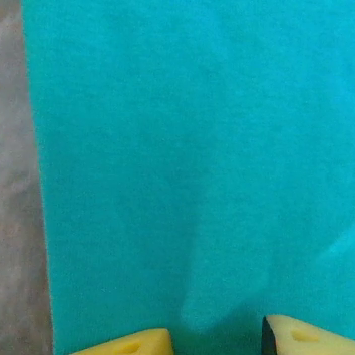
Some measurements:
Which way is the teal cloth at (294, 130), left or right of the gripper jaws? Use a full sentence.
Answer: Horizontally, the teal cloth at (294, 130) is offset from the gripper to the right.
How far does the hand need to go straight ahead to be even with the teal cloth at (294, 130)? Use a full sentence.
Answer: Along the tool axis, the teal cloth at (294, 130) sits beyond the tool tip by 0.034 metres.
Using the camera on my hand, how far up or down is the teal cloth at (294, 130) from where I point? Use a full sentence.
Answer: Relative to where the jaws point in the wrist view, the teal cloth at (294, 130) is 0.041 metres up.
